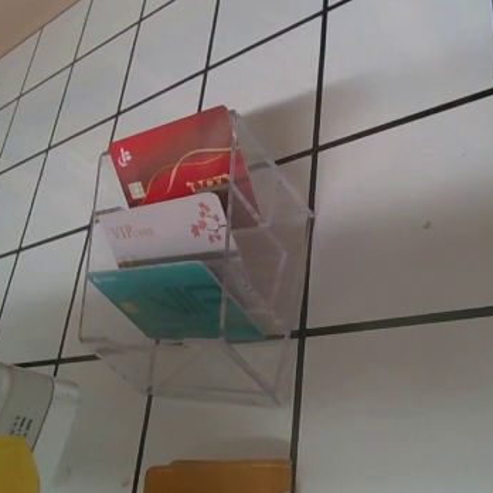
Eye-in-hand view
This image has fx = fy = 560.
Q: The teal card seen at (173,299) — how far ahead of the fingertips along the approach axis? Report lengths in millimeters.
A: 160 millimetres
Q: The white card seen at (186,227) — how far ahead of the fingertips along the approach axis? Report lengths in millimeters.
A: 168 millimetres
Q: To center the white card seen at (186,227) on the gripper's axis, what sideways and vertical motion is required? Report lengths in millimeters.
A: left: 53 millimetres / down: 31 millimetres
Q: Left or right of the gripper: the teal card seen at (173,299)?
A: left
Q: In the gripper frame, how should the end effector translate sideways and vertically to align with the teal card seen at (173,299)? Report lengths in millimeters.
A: left: 61 millimetres / down: 65 millimetres
